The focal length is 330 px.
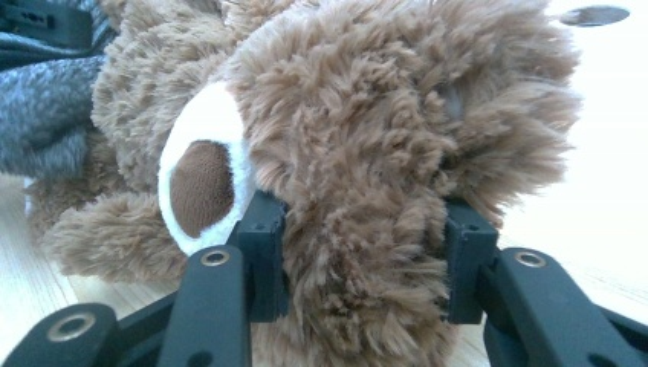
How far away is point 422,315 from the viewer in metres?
0.08

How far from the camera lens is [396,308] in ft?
0.26

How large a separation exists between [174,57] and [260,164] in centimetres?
10.5

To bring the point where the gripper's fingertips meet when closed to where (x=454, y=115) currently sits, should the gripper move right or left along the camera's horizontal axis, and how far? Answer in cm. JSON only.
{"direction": "right", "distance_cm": 2.3}

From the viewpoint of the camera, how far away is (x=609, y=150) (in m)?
0.18

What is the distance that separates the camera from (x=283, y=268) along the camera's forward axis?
0.08m

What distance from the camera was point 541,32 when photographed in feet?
0.25

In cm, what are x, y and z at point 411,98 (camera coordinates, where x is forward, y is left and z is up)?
(7.8, -2.1, 2.0)

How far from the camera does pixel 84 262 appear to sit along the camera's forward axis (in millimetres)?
158

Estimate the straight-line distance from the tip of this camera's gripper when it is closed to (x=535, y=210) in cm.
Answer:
11.0

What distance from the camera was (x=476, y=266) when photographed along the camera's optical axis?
72 mm

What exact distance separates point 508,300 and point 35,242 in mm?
309

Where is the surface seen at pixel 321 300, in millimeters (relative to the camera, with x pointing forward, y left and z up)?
(81, 0, -29)

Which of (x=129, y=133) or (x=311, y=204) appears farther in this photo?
(x=129, y=133)

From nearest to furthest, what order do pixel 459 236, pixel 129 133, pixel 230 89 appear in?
pixel 459 236 < pixel 230 89 < pixel 129 133

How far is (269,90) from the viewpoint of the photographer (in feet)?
0.29

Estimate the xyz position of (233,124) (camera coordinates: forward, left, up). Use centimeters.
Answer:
(9.3, 2.5, 1.6)

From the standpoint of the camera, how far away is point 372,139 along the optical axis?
79 mm

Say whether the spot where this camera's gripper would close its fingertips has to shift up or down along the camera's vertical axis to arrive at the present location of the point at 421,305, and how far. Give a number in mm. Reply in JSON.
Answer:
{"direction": "down", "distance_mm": 22}

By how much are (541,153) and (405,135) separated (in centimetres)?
3.2

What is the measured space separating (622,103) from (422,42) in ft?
0.69

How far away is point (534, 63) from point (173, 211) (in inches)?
4.31

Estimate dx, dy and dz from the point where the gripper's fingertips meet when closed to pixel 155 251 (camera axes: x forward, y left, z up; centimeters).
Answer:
(4.8, 9.0, -2.7)

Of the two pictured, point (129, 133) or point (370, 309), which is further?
point (129, 133)

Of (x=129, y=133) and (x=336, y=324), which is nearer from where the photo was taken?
(x=336, y=324)

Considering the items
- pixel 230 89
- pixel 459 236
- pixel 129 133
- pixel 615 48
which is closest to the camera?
pixel 459 236
